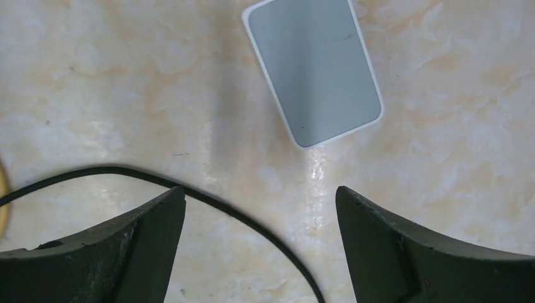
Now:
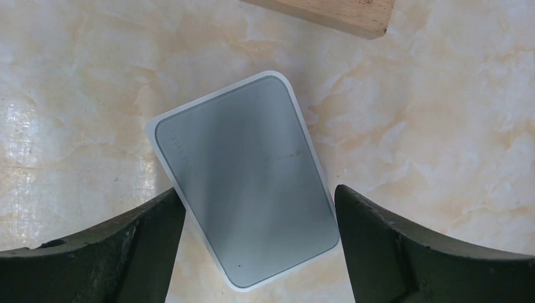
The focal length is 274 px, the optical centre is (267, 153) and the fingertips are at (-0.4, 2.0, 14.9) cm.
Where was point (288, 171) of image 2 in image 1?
[342, 51]
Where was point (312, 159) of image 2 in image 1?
[360, 44]
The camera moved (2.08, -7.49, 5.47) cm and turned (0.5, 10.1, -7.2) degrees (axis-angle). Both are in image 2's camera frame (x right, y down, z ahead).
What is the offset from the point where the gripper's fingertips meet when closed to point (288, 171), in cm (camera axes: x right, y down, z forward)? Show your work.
Same point in image 1: (342, 51)
Lens distortion: small
Without the rotation = (342, 51) rotated by (-0.5, -10.1, 7.2) degrees = (303, 64)
Shift in y = 64 - 171 = -107 px
Pixels from centre = 64 - 153 = -89 px
Depth = (focal length × move down - pixels from centre × move ahead) / shift = (274 × (-7.49) - (-89) × 5.47) / (-107) = (-2052.26 - (-486.83)) / (-107) = -1565.43 / (-107) = 14.6 cm
Right of the camera = (x - centre x) × depth / focal length = (288 - 267) × 14.6 / 274 = 1.1 cm
Down from the camera = (y - centre y) × depth / focal length = (171 - 153) × 14.6 / 274 = 1.0 cm
Offset = (right, down, depth) - fingertips = (1.1, 1.0, 14.6) - (-0.4, 2.0, 14.9) = (1.5, -1.0, -0.3) cm
Would the fingertips close on that exact spot? maybe
